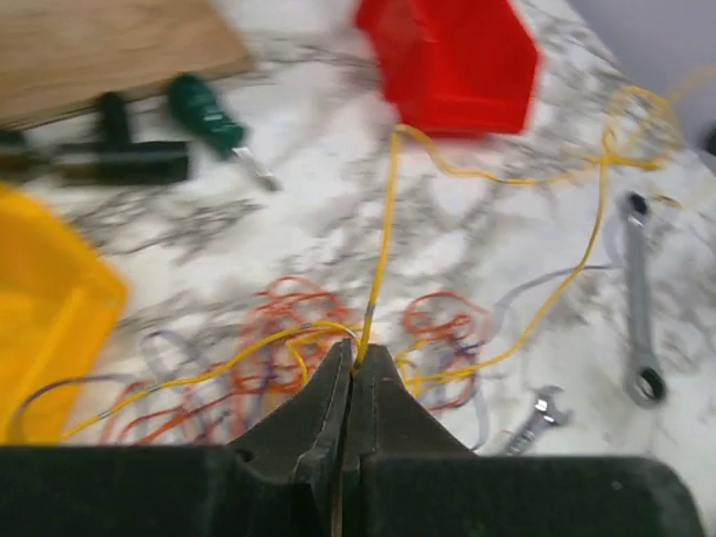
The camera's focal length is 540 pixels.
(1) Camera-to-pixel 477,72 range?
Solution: About 20.1 in
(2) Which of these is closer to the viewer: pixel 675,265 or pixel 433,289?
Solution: Pixel 433,289
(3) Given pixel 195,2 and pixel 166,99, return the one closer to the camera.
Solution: Pixel 166,99
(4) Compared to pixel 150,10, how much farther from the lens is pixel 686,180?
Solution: About 8.0 in
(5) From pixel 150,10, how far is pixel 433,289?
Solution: About 11.4 in
